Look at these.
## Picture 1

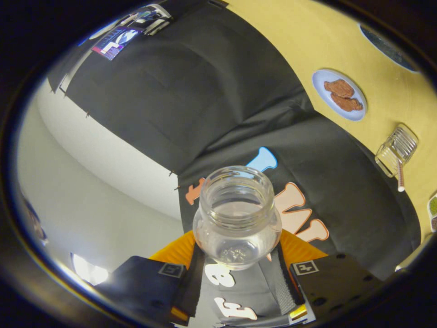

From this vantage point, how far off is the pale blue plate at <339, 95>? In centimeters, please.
27.9 cm.
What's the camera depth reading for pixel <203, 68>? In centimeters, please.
59.8 cm.
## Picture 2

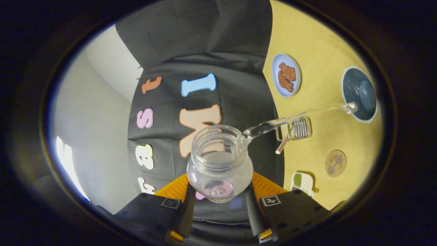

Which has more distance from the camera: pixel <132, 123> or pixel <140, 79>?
Pixel <140, 79>.
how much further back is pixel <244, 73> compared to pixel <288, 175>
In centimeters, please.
35.2 cm.
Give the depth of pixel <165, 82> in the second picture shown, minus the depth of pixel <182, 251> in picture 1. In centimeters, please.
81.7 cm.
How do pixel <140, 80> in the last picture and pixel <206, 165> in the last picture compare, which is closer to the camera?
Pixel <206, 165> in the last picture.
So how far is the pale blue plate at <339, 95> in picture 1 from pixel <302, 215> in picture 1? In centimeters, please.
55.8 cm.
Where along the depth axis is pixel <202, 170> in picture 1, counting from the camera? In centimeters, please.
130.8 cm.
